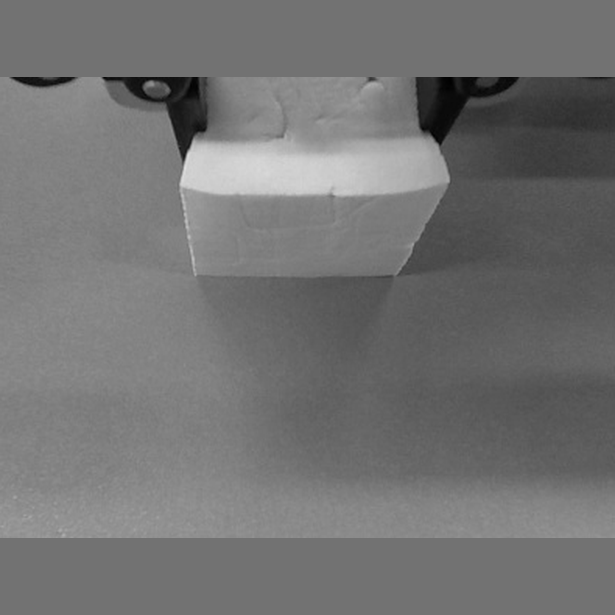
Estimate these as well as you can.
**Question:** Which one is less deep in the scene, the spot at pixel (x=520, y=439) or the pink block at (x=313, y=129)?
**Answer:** pink block at (x=313, y=129)

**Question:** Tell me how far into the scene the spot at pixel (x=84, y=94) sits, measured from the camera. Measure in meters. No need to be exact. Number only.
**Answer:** 0.20

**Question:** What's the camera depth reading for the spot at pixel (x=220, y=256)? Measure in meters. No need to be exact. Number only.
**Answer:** 0.17

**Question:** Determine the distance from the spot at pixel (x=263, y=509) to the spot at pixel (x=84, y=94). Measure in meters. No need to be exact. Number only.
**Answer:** 0.15

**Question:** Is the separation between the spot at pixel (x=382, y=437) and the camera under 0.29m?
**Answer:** yes

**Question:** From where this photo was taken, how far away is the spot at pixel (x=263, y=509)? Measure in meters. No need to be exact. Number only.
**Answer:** 0.16

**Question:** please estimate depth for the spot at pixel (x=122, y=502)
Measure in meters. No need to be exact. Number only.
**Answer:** 0.16

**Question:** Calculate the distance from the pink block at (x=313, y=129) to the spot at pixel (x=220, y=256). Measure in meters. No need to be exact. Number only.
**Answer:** 0.05

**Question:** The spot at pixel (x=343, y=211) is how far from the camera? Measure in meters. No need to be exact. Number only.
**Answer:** 0.14

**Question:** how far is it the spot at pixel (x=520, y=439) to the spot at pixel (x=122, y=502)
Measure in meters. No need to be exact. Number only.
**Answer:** 0.12

